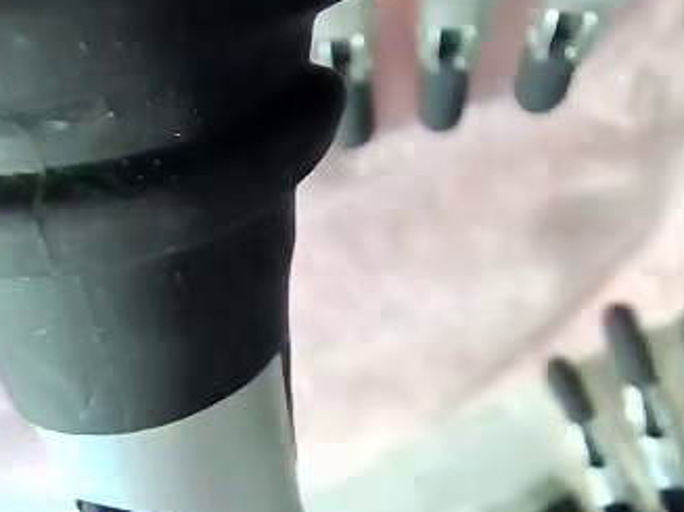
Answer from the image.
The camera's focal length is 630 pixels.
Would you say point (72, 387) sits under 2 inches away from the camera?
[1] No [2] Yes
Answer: 1
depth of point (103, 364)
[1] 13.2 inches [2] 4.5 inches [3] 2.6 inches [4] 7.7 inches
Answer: 3
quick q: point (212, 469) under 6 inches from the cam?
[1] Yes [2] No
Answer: 1
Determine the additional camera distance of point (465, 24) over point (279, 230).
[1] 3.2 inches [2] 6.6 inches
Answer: 1
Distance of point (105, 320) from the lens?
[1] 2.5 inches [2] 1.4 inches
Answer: 1
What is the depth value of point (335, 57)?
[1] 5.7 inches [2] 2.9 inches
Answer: 1
